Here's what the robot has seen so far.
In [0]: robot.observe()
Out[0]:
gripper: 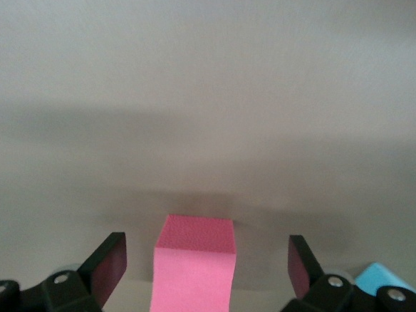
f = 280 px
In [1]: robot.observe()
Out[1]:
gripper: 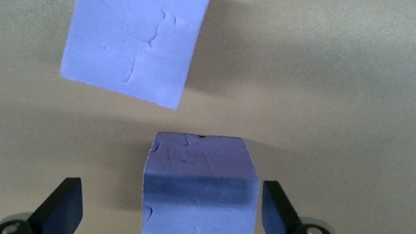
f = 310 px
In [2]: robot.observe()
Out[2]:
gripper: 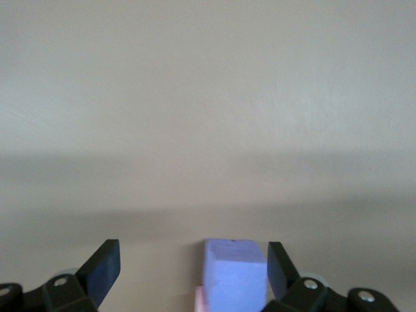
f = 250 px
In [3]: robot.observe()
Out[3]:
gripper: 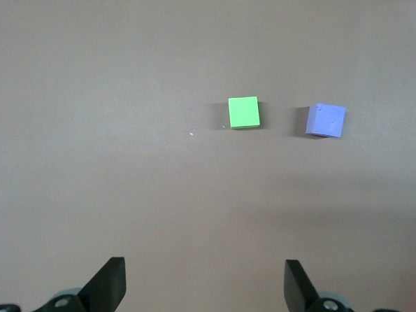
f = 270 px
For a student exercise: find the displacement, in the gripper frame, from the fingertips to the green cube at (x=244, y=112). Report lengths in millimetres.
right: 55; up: 147; forward: 417

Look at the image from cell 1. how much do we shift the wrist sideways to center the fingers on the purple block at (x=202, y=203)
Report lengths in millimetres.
right: 16

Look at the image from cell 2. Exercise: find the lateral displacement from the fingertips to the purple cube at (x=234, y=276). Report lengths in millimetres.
right: 34

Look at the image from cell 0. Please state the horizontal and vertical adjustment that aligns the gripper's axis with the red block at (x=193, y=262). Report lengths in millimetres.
left: 7; down: 3

